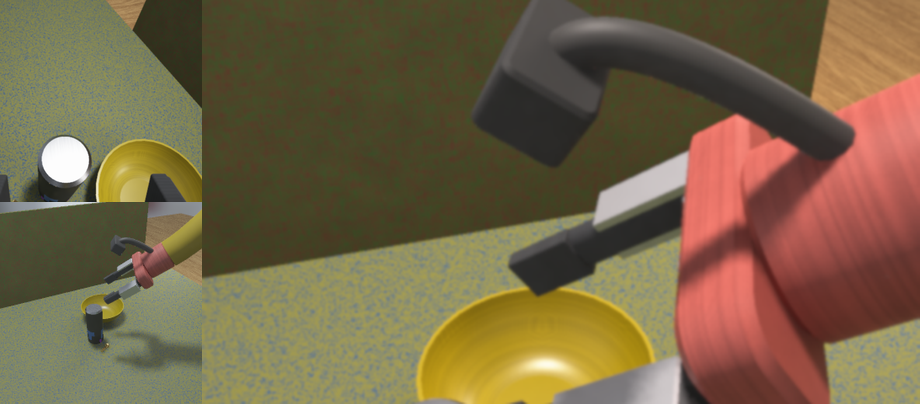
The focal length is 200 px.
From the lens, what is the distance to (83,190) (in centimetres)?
30.4

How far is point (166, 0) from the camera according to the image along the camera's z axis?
78.4 cm

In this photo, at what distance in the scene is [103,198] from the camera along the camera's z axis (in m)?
0.286

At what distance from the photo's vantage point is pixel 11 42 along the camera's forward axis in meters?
0.438

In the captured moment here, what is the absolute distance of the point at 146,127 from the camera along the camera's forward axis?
15.77 inches

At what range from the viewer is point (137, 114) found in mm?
413

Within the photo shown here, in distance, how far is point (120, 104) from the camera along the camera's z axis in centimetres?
41.6
